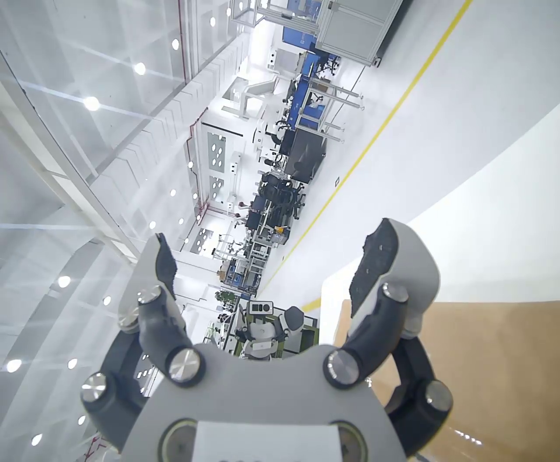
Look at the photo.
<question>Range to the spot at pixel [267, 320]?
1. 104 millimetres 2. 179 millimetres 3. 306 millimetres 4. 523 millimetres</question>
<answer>4.</answer>
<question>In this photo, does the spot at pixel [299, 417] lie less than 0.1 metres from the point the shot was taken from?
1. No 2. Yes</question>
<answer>2.</answer>
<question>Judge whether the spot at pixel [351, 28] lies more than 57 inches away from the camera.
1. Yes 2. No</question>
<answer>1.</answer>
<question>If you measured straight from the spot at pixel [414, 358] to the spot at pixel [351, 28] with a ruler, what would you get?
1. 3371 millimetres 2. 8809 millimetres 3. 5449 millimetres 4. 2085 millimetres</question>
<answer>1.</answer>
